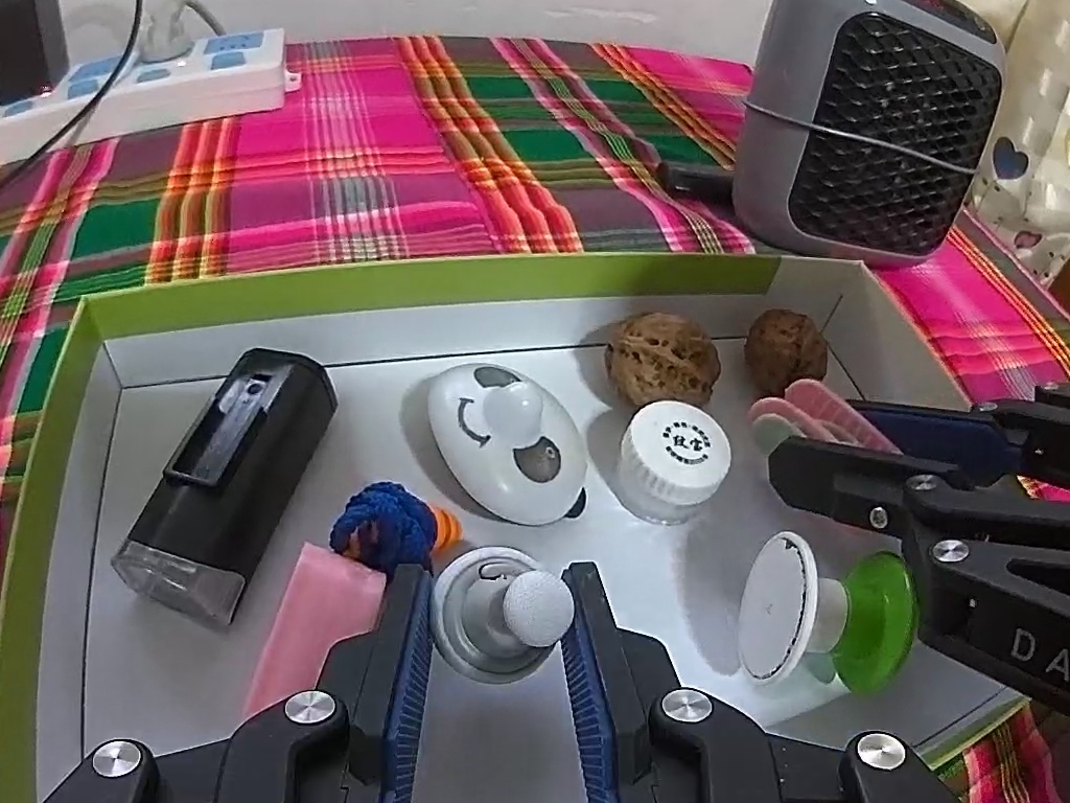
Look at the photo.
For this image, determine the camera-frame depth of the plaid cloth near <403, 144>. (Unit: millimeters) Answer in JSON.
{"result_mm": 272}
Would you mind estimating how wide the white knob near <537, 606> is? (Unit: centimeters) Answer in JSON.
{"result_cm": 1.2}
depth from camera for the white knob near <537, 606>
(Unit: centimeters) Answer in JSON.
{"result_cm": 9.7}
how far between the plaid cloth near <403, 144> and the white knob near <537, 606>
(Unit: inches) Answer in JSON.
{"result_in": 9.3}
